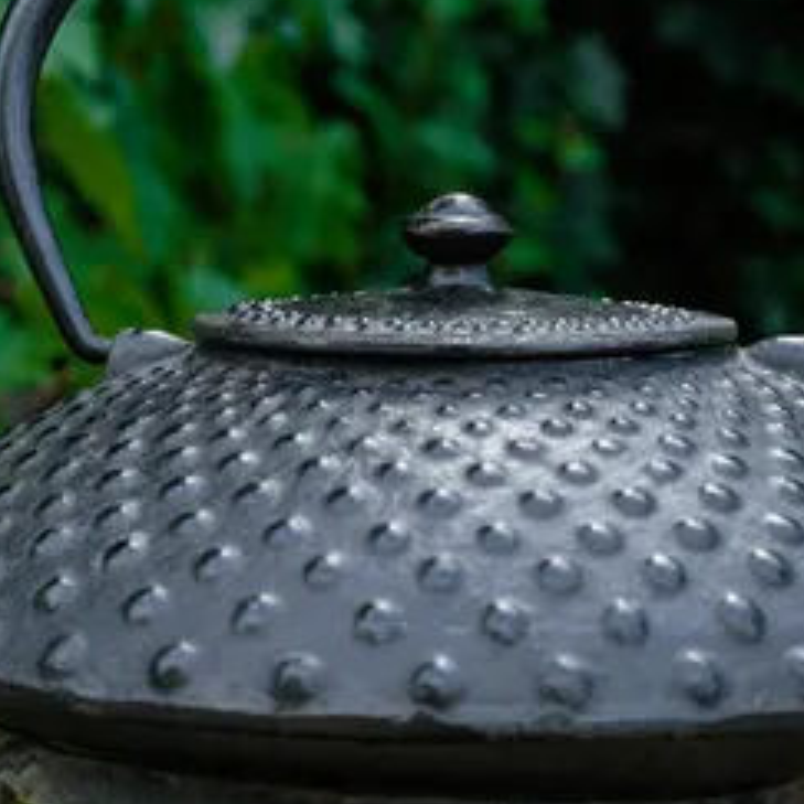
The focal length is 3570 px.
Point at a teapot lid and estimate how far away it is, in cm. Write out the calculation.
Location: (461, 309)
Edge pixels: (203, 315), (732, 322)
Apparent size = sqrt((732 - 203)^2 + (322 - 315)^2) = 529 px
True size: about 9.6 cm
Distance from the camera = focal length * true size / apparent size = 3570 * 9.6 / 529 = 64.8 cm
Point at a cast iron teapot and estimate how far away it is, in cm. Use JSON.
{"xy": [451, 471], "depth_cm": 60.0}
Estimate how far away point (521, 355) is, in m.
0.63
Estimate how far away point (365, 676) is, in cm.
57.1
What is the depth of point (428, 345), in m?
0.63
